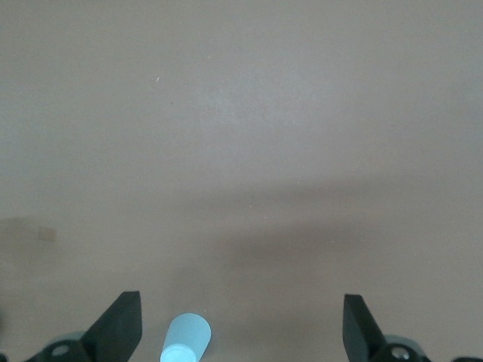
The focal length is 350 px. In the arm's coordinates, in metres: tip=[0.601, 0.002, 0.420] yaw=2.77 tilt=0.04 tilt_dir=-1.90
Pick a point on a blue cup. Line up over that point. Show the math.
Blue cup: at (188, 338)
Where the gripper would land: (259, 192)
Gap right in the picture ≈ -0.115 m
Gap up in the picture ≈ -0.223 m
Picture right, in the arm's axes = (cos(yaw), sin(yaw)) = (cos(2.77), sin(2.77)) = (-0.932, 0.363)
Picture up, in the arm's axes = (-sin(yaw), cos(yaw)) = (-0.363, -0.932)
Move = gap right × picture right + gap up × picture up = -0.115 × (-0.932, 0.363) + (-0.223) × (-0.363, -0.932) = (0.188, 0.166) m
Target = tip + move = (0.601, 0.002) + (0.188, 0.166) = (0.789, 0.168) m
Length of the move = √(0.188² + 0.166²) = 0.251 m
Lined up before the move (within 0.02 m)? 0.251 ≥ 0.02, so no
